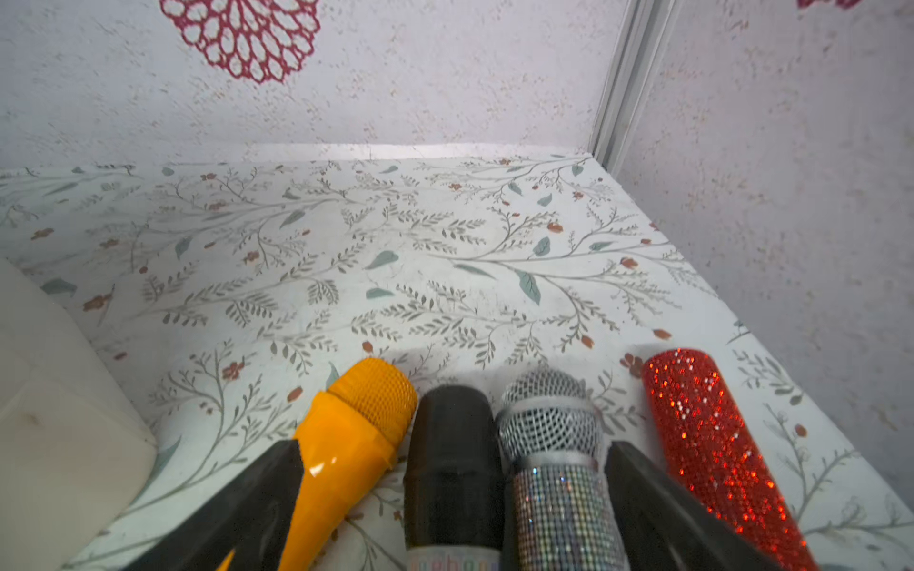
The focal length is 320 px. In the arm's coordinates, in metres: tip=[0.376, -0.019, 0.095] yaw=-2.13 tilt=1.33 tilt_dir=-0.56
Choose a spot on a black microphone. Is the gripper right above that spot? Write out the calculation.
Black microphone: at (453, 465)
Going straight down, the gripper lands at: (455, 514)
Offset right in the image: about -0.001 m
Offset up in the image: about 0.016 m
Image right, in the arm's axes = (cos(yaw), sin(yaw)) = (cos(-2.13), sin(-2.13)) = (-0.531, -0.848)
Image up, in the arm's axes = (-sin(yaw), cos(yaw)) = (0.848, -0.531)
Move = offset right * image right + offset up * image up = -0.001 * (-0.531, -0.848) + 0.016 * (0.848, -0.531) = (0.014, -0.008) m
Target = tip + move = (0.376, -0.019) + (0.014, -0.008) = (0.390, -0.027) m
Length of the move = sqrt(0.014^2 + (-0.008)^2) = 0.016 m
Lined up (within 0.02 m)? 0.016 < 0.02, so yes
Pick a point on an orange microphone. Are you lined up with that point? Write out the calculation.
Orange microphone: at (346, 446)
Going straight down, the gripper lands at: (455, 514)
Offset right in the image: about -0.047 m
Offset up in the image: about 0.022 m
Image right, in the arm's axes = (cos(yaw), sin(yaw)) = (cos(-2.13), sin(-2.13)) = (-0.531, -0.848)
Image up, in the arm's axes = (-sin(yaw), cos(yaw)) = (0.848, -0.531)
Move = offset right * image right + offset up * image up = -0.047 * (-0.531, -0.848) + 0.022 * (0.848, -0.531) = (0.044, 0.028) m
Target = tip + move = (0.376, -0.019) + (0.044, 0.028) = (0.420, 0.009) m
Length of the move = sqrt(0.044^2 + 0.028^2) = 0.052 m
Lined up (within 0.02 m)? 0.052 >= 0.02, so no
